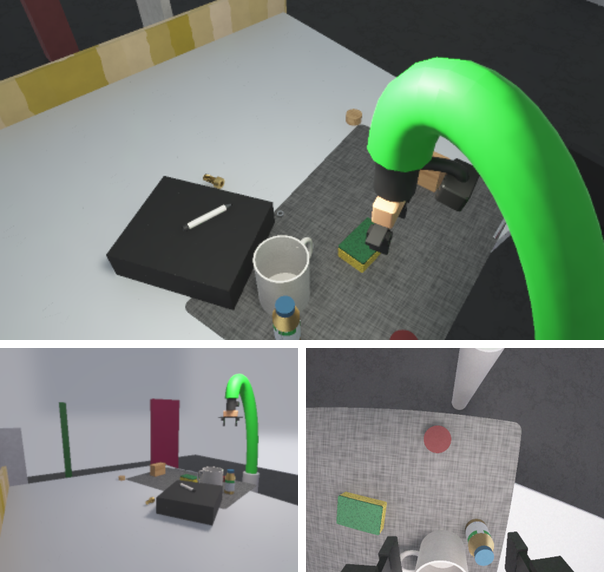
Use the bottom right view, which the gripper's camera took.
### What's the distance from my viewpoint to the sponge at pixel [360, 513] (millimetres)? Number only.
379

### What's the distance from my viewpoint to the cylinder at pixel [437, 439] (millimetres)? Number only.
378

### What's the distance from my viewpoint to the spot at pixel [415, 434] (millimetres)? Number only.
401

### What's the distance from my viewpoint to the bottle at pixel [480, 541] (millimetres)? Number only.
335

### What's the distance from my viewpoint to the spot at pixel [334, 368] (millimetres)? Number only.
1245

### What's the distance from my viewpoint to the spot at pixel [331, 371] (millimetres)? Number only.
1247

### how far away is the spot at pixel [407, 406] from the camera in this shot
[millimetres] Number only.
1295

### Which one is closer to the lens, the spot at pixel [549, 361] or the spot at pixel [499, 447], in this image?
spot at pixel [499, 447]

